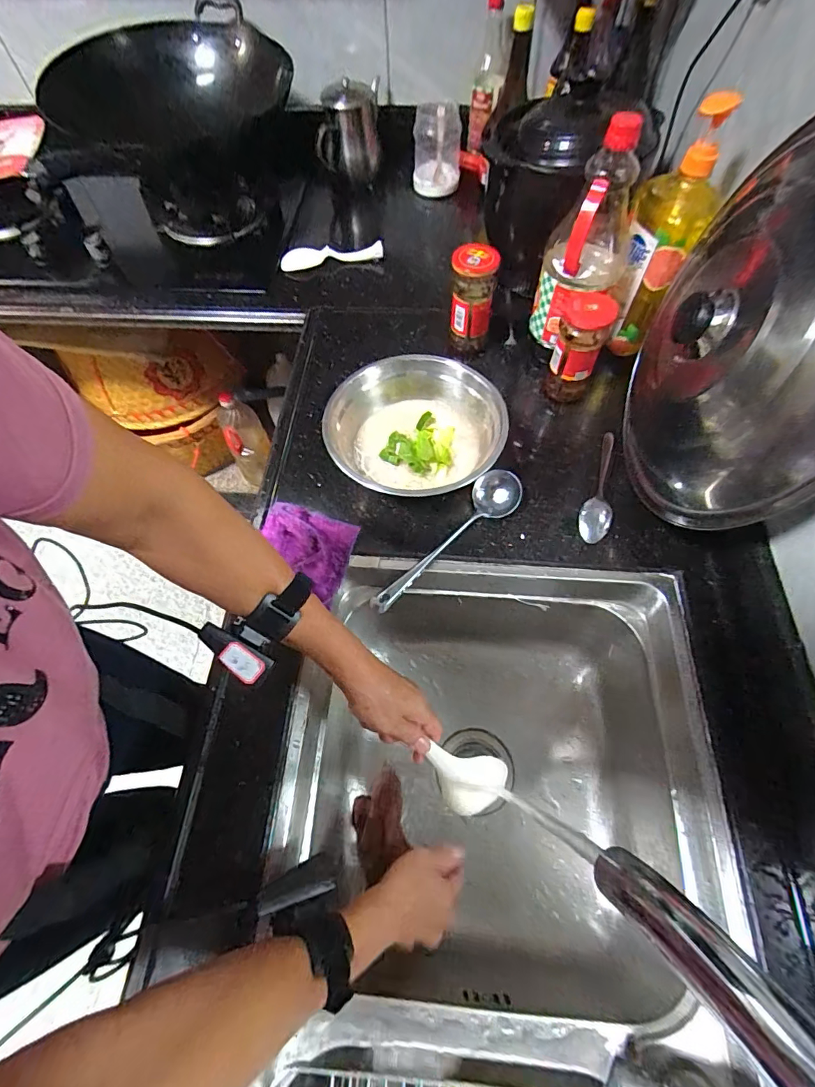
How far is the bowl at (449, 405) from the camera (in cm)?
61.9
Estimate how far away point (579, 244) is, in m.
0.554
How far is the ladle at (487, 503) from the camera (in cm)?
56.7
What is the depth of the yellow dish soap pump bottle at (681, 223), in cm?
61.7
